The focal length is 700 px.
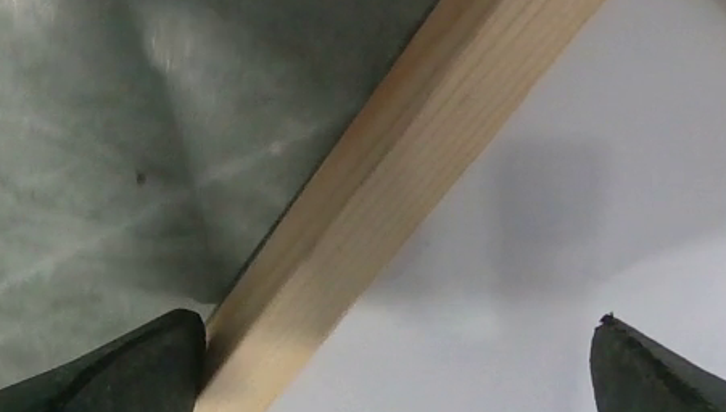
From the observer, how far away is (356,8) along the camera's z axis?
0.128m

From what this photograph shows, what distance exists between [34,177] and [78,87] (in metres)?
0.022

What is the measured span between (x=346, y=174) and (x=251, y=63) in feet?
0.089

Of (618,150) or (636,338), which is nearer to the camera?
(636,338)

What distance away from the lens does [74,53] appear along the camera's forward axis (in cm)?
12.9

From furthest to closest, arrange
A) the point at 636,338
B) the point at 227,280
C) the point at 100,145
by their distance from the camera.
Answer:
1. the point at 227,280
2. the point at 100,145
3. the point at 636,338

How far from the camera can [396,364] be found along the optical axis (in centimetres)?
17.8

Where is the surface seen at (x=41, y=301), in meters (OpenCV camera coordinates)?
(-0.071, 0.021, 0.158)

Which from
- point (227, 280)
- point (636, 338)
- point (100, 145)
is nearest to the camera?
point (636, 338)

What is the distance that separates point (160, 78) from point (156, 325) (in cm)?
4.6

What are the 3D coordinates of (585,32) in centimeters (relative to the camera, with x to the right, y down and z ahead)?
(4.3, -3.3, 13.2)

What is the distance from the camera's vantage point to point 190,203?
0.148 m

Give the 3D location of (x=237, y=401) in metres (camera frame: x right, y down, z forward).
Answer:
(-0.029, 0.046, 0.163)

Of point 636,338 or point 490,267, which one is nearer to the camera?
point 636,338

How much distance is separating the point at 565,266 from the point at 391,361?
0.050 metres

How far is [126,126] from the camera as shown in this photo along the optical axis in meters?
0.137

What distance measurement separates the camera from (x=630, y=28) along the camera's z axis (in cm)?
13.3

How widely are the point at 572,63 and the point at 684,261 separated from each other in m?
0.069

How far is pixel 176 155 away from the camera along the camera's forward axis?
0.464 ft

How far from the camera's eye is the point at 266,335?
0.499 feet

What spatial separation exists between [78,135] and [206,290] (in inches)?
1.75

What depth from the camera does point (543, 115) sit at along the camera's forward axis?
141 mm

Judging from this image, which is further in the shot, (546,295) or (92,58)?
(546,295)
